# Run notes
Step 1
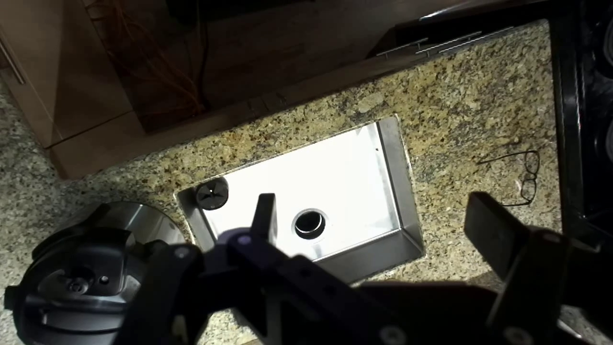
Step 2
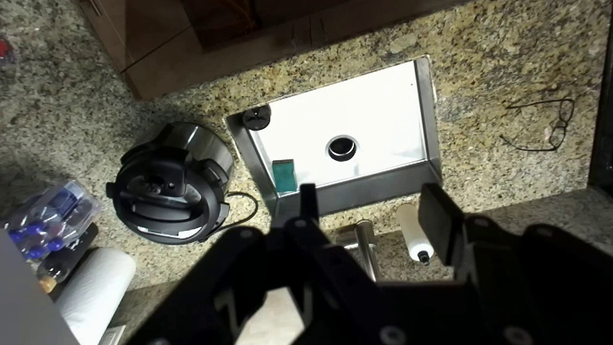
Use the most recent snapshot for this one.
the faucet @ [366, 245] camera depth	75.2 cm
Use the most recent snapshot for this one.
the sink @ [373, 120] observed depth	107.3 cm
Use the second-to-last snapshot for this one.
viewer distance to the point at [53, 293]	51.0 cm
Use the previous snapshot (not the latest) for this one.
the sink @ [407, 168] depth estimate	83.6 cm
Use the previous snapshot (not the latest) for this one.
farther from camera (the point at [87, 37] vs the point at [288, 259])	The point at [87, 37]
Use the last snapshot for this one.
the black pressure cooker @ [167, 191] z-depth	70.8 cm
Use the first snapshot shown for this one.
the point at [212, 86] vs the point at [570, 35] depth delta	68.7 cm
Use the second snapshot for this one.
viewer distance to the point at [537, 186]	100.7 cm
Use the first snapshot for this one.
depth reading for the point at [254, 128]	73.2 cm
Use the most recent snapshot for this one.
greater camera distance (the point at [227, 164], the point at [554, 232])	The point at [227, 164]
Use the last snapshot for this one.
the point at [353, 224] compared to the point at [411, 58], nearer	The point at [411, 58]
